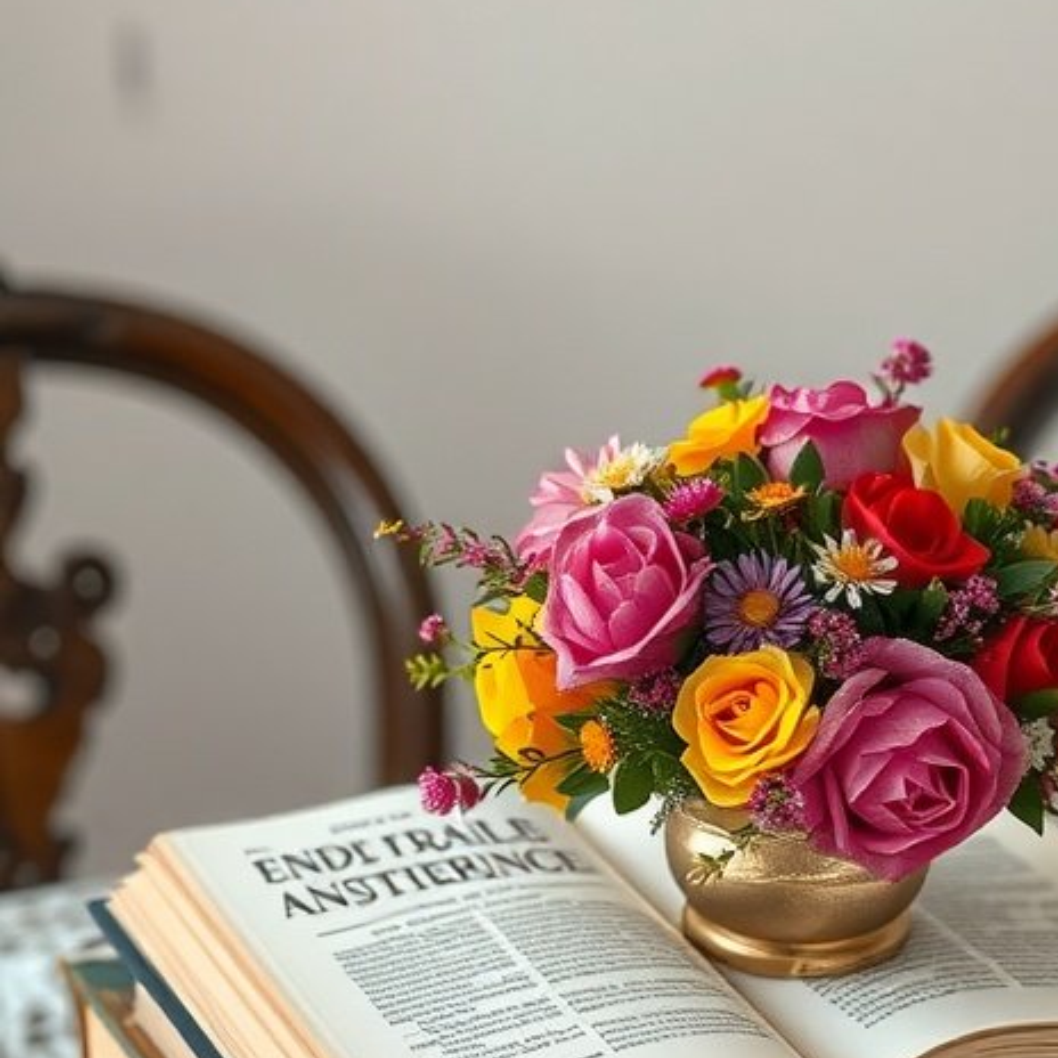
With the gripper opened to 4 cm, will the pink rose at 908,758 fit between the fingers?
no
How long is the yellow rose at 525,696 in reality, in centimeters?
It measures roughly 5.3 cm.
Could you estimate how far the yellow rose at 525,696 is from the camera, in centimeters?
Around 105.8 cm.
